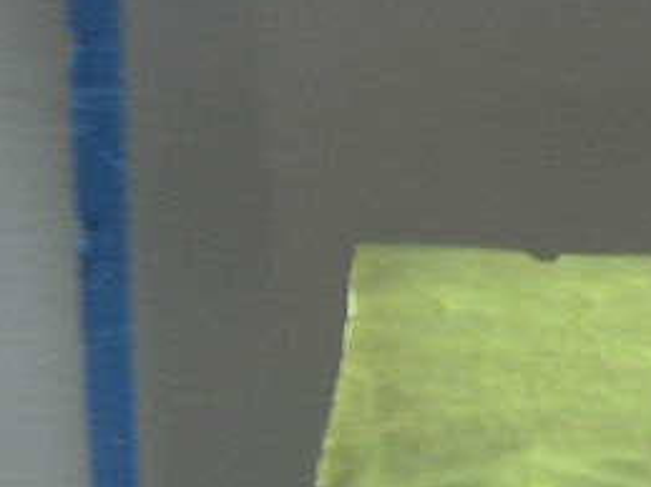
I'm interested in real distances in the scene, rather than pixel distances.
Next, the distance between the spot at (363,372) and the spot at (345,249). approx. 115 mm
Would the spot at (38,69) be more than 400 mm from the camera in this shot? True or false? false
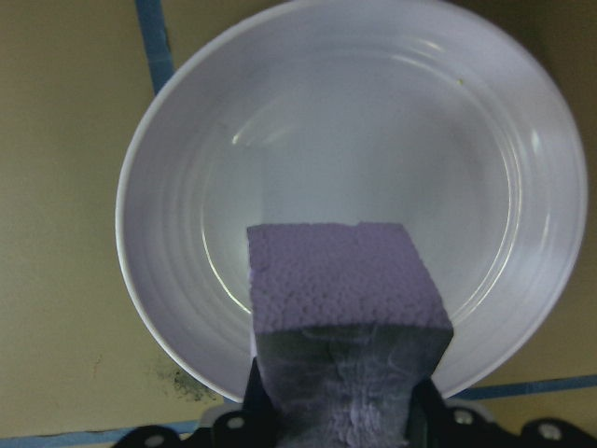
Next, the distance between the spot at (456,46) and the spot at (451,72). approx. 12 mm
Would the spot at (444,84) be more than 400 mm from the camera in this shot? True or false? false
